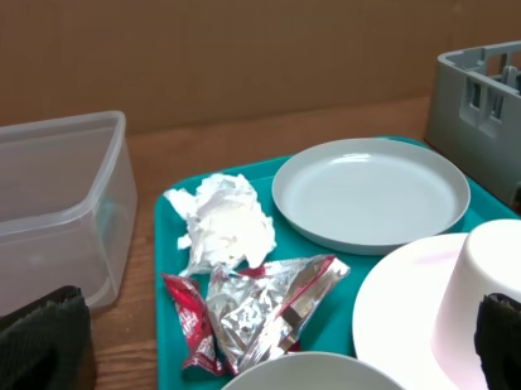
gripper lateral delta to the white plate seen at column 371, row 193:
3.5 in to the right
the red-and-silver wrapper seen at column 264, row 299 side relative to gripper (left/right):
left
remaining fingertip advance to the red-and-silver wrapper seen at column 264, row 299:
5.4 in
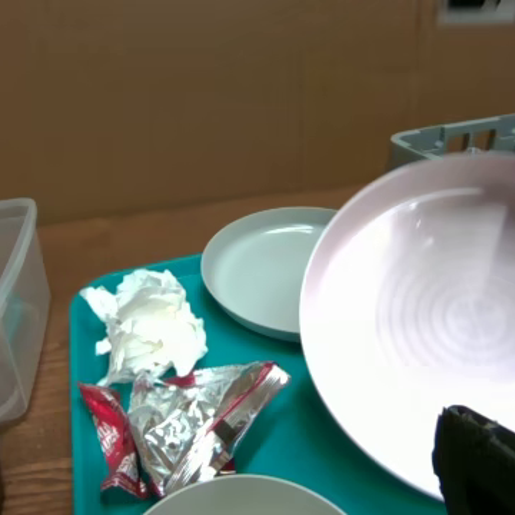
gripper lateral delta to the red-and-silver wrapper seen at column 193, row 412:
0.5 in to the left
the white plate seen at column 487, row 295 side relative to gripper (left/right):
right
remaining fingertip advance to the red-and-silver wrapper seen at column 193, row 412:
5.4 in
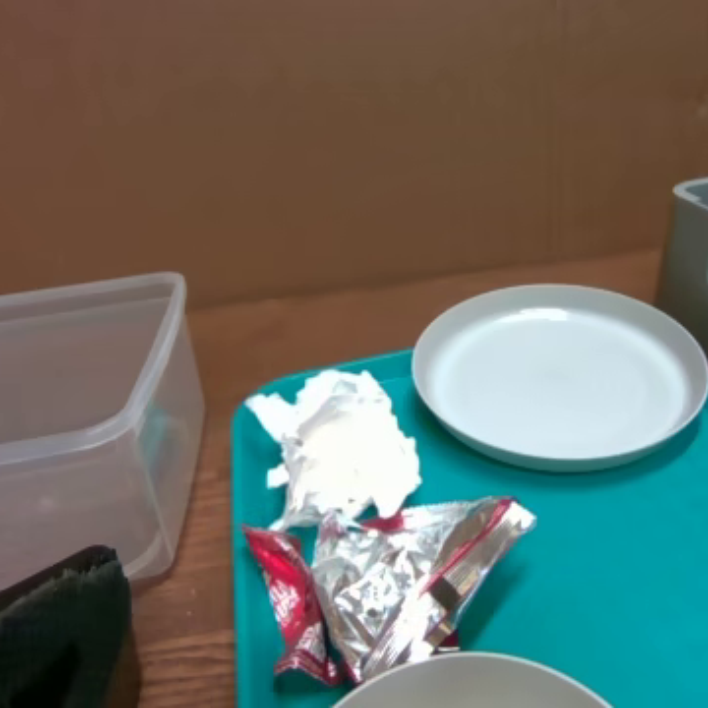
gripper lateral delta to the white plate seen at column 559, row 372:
3.4 in to the right
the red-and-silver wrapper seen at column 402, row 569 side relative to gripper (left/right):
left
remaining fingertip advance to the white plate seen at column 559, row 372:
12.9 in
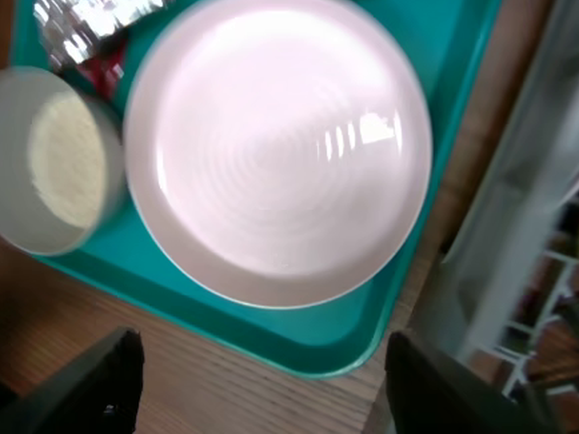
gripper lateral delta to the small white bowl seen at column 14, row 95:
6.8 in to the left
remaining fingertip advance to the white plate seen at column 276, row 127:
7.3 in
